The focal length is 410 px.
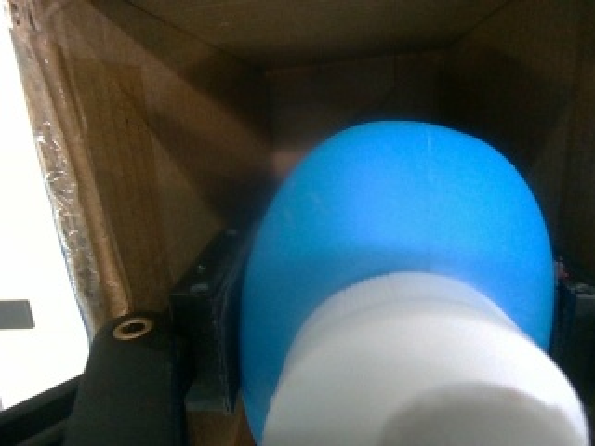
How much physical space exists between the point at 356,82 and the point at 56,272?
23.0cm

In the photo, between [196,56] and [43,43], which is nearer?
[43,43]

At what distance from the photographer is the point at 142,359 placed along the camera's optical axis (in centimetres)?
6.5

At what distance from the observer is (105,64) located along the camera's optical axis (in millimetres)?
77

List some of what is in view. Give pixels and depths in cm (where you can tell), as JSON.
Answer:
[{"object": "blue bottle", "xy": [404, 214], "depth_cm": 7.1}, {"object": "white cap", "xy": [421, 370]}]

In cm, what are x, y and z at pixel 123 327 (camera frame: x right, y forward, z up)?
(-3.0, 7.2, -1.8)

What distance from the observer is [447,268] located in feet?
0.230

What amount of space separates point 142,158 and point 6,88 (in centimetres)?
22.9

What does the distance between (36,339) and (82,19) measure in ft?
0.962

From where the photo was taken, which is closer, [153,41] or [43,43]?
[43,43]

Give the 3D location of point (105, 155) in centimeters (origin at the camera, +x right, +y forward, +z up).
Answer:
(-3.4, 7.6, 1.2)

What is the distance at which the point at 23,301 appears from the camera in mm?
291

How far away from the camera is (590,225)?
7.1cm

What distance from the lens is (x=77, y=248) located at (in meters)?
0.072

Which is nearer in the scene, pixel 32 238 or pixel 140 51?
pixel 140 51

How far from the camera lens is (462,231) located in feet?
0.233

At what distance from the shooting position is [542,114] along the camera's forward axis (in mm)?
97
